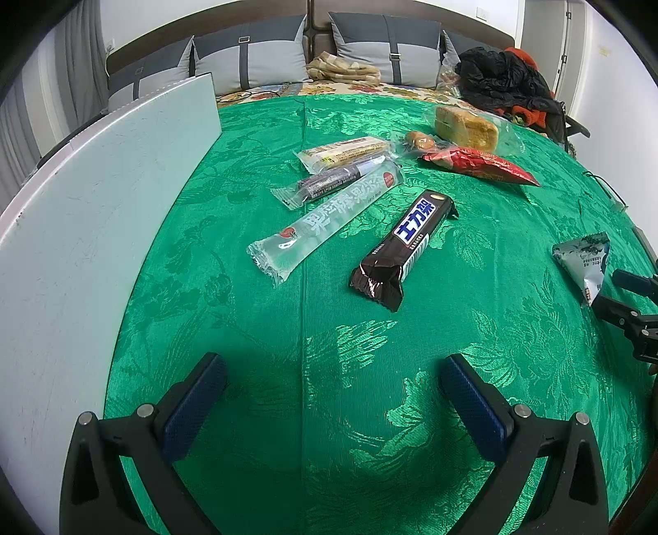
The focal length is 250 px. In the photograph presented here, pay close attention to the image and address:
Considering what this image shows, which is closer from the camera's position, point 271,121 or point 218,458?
point 218,458

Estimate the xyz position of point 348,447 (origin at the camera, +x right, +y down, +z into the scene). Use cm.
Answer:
(0.7, 6.8, 9.0)

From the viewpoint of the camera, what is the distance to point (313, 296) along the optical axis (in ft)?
0.443

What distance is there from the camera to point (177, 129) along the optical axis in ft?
0.591

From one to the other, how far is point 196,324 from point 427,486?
139mm

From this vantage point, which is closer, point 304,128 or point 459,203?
point 459,203

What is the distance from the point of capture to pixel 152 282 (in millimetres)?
142

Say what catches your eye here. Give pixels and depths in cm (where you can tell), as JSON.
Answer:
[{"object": "beige wafer pack", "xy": [345, 152], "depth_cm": 20.7}, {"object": "small bun", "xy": [419, 142], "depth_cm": 22.1}, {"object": "red packet", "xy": [478, 165], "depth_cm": 20.3}, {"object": "wrapped cake", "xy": [466, 128], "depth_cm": 23.2}, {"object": "white board", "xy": [82, 214]}, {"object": "clear long pack", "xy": [325, 222]}]

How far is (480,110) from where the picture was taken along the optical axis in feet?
2.542

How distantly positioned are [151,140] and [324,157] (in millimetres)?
152

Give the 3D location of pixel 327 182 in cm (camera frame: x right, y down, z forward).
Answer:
(-0.3, -7.7, 18.2)

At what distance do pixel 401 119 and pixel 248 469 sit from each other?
17.47 inches

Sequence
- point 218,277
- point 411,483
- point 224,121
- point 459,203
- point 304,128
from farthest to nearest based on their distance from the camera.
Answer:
1. point 224,121
2. point 304,128
3. point 459,203
4. point 218,277
5. point 411,483

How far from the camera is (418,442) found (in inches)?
3.54

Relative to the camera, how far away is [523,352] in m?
0.111

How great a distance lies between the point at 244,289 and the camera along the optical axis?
0.451 feet

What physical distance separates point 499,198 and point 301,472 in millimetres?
265

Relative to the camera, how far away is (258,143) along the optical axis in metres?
0.262
